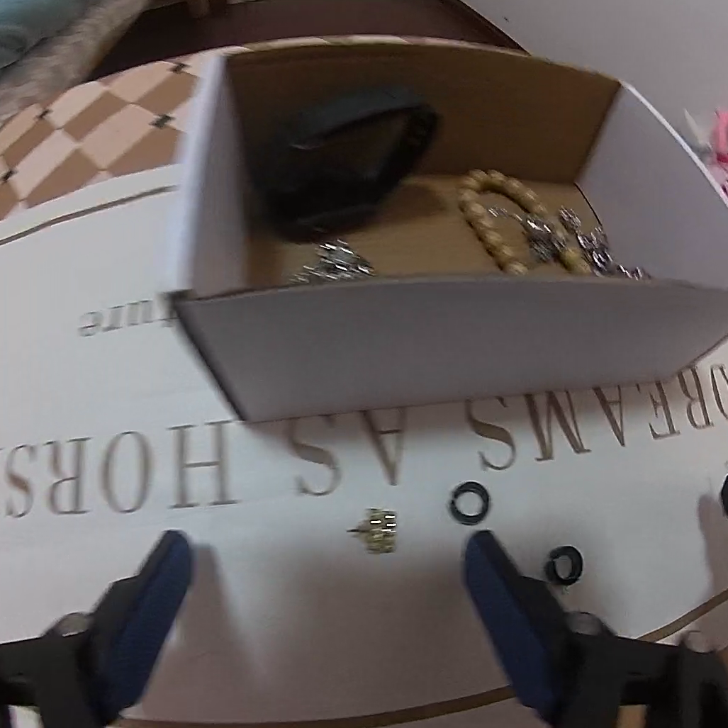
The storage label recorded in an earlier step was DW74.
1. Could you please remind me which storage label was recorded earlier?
The storage label recorded earlier was DW74.
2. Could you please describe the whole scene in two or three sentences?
An open cardboard box, white outside and brown inside, sits on a pale surface printed with large lettering. Inside it are a dark band-like object, a string of tan beads and some shiny silvery pieces. In front of the box lie a small gold-coloured sparkly item and some small dark rings, with the gripper's two fingers at the bottom of the view.
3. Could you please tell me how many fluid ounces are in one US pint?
There are 16 US fluid ounces in one US pint.
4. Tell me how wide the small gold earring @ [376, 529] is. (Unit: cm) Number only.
1.3
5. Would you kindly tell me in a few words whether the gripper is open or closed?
It is open.
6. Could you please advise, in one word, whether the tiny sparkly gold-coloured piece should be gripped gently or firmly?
Gently
